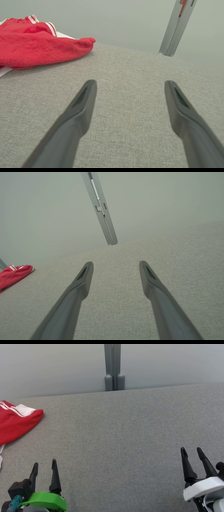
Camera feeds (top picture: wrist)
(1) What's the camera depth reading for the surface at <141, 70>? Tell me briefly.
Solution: Close to 13.9 inches.
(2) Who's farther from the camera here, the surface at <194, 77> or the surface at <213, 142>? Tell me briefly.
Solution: I think the surface at <194, 77>.
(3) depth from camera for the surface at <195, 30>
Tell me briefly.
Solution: Looks like 26.9 inches.
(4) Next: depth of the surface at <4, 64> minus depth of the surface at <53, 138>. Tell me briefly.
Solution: I'd say 8.0 inches.
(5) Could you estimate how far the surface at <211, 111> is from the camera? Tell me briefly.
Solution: Close to 11.2 inches.
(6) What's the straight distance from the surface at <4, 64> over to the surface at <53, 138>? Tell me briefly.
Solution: My estimate is 10.0 inches.
